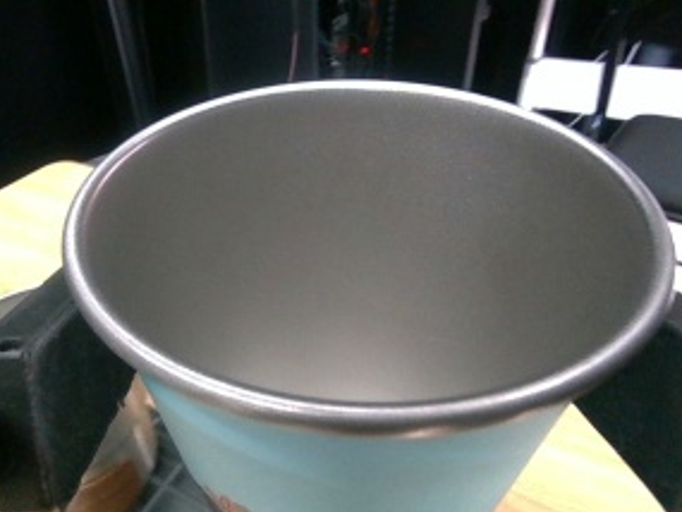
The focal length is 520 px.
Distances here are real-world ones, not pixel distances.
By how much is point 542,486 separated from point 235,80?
53.34 inches

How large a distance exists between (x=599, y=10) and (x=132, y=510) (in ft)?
6.08

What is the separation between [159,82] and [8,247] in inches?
44.78

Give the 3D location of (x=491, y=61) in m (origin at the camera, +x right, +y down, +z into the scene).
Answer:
(0.520, -0.684, 1.872)

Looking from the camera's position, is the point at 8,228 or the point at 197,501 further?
the point at 8,228

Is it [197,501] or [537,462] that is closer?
[197,501]

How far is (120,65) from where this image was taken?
4.381 feet

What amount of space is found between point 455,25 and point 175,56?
87.4cm

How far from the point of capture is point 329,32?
1847 mm

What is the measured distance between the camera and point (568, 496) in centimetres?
29.0

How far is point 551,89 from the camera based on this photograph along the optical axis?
159.1 centimetres

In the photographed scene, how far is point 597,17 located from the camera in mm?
1645

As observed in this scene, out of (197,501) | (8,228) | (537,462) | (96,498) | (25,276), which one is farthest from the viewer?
(8,228)

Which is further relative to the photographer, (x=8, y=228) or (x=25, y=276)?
(x=8, y=228)

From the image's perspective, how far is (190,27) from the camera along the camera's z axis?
1352 mm

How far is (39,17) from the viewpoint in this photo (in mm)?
1172

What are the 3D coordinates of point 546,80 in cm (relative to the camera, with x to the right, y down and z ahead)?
(59.8, -51.7, 158.6)

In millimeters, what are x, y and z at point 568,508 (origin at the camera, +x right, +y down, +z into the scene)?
(118, 132, 284)

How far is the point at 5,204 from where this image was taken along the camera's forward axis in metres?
0.52

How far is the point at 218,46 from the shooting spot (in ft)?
4.47

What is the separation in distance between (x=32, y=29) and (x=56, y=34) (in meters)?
0.07

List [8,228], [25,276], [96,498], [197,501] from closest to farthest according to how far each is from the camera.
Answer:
[96,498] → [197,501] → [25,276] → [8,228]

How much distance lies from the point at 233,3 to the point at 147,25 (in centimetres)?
25.5
